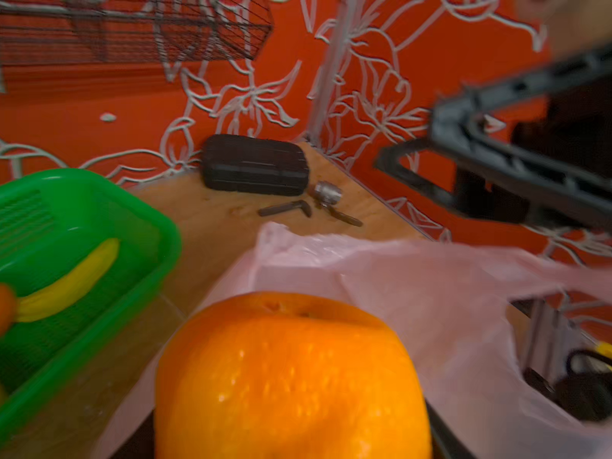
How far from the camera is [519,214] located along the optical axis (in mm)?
153

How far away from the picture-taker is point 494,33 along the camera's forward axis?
19.84 inches

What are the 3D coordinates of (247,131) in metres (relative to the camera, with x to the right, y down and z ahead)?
(-0.161, -0.252, 0.690)

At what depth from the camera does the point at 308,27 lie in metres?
0.629

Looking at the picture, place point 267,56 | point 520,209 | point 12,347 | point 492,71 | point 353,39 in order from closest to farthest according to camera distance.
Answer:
point 520,209 → point 12,347 → point 492,71 → point 267,56 → point 353,39

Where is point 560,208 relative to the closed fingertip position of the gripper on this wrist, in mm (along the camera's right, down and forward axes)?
(95, -55, 0)

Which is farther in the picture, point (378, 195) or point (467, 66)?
point (378, 195)

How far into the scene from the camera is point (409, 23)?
589mm

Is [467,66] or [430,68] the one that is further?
[430,68]

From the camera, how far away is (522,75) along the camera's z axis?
0.304 feet

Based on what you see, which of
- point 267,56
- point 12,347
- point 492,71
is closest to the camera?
point 12,347

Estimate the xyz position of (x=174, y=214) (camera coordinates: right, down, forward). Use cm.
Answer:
(-26.6, -2.9, 50.5)

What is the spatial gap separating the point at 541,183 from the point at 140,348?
43.0 centimetres

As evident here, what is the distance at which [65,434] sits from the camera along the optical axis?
0.899 feet

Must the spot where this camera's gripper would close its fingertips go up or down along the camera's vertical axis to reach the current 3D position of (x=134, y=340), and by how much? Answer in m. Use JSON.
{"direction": "down", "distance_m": 0.096}

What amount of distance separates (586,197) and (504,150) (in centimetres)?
2.7

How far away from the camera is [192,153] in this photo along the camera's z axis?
60.8cm

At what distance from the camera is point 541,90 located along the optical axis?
91 mm

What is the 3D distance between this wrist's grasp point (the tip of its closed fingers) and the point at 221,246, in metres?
0.421

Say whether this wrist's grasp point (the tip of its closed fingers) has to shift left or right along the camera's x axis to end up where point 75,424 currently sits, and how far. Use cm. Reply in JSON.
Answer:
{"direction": "left", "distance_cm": 25.2}

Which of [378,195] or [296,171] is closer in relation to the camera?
[296,171]

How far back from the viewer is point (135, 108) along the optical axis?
0.463 meters

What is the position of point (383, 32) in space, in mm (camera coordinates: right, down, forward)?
(190, -454, 632)

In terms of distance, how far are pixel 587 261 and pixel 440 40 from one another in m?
0.522

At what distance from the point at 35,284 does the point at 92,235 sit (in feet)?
0.322

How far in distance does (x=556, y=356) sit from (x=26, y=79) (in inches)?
38.94

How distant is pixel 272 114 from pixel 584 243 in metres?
0.749
